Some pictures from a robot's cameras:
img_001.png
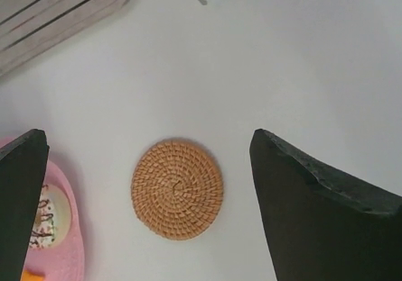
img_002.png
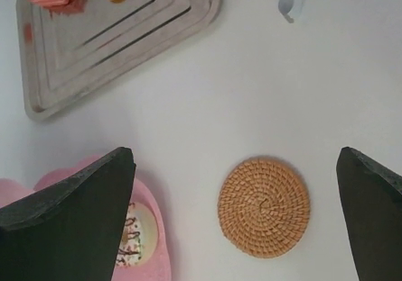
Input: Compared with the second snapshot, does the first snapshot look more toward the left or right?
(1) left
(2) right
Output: (2) right
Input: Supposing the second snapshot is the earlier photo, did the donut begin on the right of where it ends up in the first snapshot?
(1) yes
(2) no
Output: (1) yes
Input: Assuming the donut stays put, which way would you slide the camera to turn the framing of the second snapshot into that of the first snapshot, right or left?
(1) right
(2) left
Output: (1) right
